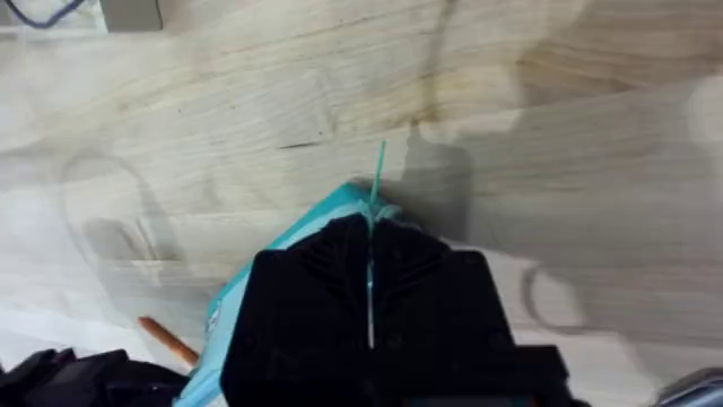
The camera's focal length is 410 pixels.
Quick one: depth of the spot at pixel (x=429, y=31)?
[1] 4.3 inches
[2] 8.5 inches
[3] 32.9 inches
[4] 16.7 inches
2

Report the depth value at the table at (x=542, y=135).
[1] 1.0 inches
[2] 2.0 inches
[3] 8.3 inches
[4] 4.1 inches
3

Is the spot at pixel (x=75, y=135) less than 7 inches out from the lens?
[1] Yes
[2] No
2

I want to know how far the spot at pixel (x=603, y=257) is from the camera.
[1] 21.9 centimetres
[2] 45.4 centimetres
1

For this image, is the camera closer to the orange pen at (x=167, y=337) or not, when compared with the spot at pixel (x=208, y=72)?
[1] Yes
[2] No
2

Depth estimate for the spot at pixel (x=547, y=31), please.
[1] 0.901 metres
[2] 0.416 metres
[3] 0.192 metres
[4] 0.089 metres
3

